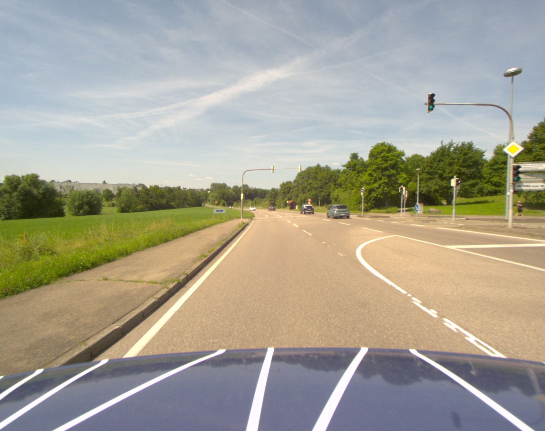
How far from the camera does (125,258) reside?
8202 millimetres

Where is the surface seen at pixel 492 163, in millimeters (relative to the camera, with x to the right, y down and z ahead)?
(48840, -11641, 61385)

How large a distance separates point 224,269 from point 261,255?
2159 millimetres

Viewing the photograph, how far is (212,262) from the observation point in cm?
840

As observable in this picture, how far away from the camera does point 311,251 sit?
385 inches

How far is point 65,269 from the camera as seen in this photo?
6.02 meters

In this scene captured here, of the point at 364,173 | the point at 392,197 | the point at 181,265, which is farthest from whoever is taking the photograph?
the point at 364,173

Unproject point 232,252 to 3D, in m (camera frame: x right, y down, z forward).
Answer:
(-1.47, 1.35, 10.28)

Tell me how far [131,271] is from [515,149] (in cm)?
1722

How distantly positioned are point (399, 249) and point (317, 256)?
10.2 ft

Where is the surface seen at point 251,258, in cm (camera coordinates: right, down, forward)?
(-68, 138, 894)

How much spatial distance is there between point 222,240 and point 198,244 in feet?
4.86

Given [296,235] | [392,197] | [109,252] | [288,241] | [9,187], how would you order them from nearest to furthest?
[109,252]
[288,241]
[296,235]
[392,197]
[9,187]

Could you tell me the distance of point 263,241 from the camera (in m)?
13.0

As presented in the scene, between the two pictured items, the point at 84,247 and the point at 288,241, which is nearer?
the point at 84,247

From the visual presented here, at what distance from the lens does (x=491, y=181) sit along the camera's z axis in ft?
201

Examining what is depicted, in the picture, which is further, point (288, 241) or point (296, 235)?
point (296, 235)

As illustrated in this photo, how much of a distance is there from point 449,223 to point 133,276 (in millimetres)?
21813

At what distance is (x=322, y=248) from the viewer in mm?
10667

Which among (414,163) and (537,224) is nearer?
(537,224)

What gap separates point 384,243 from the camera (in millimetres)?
11341

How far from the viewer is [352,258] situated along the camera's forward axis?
8432mm

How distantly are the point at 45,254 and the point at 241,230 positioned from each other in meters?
11.0
